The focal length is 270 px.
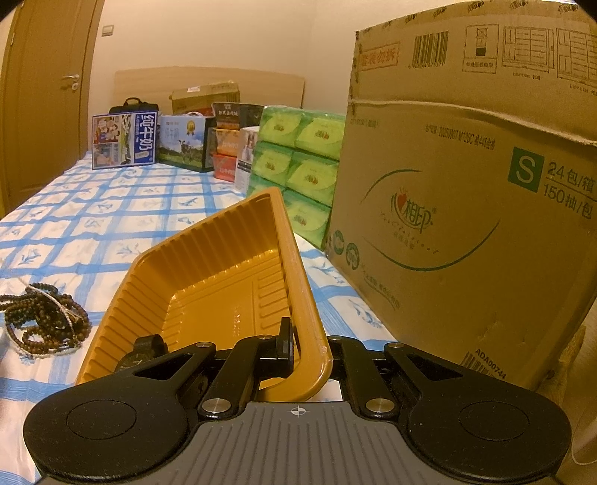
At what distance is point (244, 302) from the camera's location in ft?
0.818

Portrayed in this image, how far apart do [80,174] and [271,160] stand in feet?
2.604

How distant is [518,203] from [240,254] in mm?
295

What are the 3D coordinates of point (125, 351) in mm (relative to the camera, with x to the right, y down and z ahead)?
(-165, 89, 217)

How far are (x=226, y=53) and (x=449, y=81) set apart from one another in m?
1.824

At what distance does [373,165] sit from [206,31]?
1.815 m

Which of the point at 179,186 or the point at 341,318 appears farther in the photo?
the point at 179,186

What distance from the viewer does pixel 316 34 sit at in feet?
4.862

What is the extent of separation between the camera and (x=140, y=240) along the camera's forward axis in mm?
445

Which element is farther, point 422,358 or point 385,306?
point 385,306

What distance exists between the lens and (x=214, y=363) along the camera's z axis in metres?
0.084

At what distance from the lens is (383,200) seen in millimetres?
328

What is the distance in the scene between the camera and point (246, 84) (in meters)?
1.560

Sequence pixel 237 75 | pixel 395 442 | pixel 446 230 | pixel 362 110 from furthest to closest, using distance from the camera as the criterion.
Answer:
pixel 237 75 > pixel 362 110 > pixel 446 230 > pixel 395 442

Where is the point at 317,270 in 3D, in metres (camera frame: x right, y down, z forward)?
(0.028, 0.020, 0.437)

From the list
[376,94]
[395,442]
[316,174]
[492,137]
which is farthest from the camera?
[316,174]

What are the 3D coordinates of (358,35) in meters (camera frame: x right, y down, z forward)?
(0.091, -0.340, 0.321)

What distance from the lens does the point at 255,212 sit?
320 millimetres

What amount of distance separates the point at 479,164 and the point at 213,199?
1.994 ft

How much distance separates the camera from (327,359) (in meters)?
0.095

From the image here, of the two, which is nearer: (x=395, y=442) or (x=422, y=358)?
(x=395, y=442)

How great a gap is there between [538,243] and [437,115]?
152 mm

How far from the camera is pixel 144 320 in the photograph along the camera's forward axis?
26.8 centimetres
